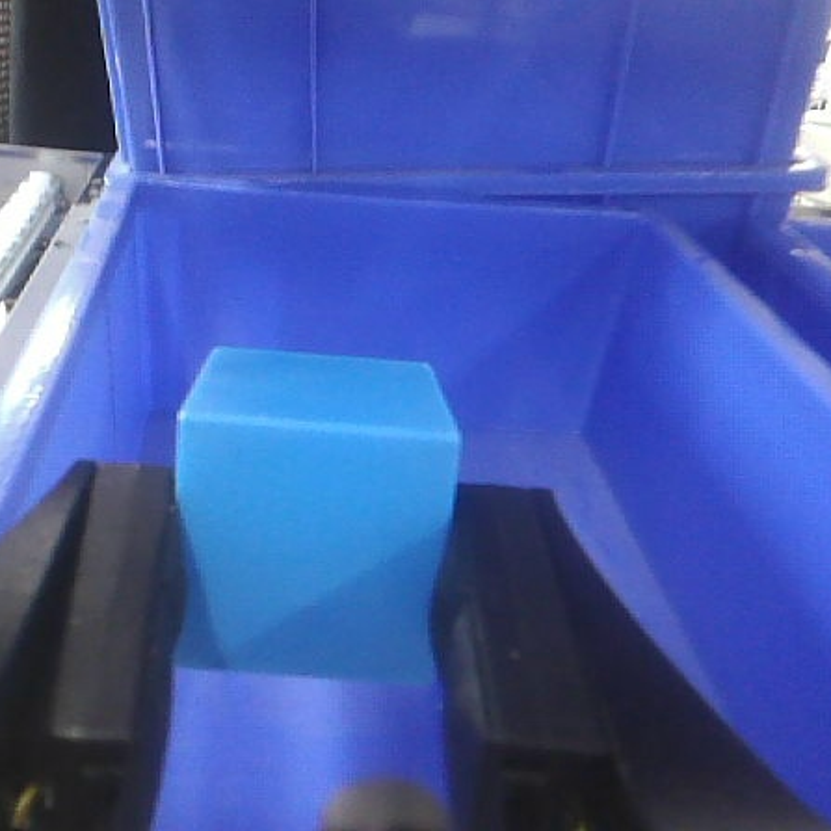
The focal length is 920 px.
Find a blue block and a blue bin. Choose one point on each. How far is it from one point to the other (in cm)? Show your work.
Blue block: pixel (318, 460), depth ≈ 11.1 cm
Blue bin: pixel (612, 370), depth ≈ 61.1 cm
Offset in the image plane ≈ 21.0 cm
Depth offset = 61.1 - 11.1 = 50.0 cm
Distance = sqrt(offset in the image plane^2 + depth offset^2) = sqrt(21.0^2 + 50.0^2) = 54.2 cm
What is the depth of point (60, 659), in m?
0.08
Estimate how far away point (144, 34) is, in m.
0.56
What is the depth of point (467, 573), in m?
0.10
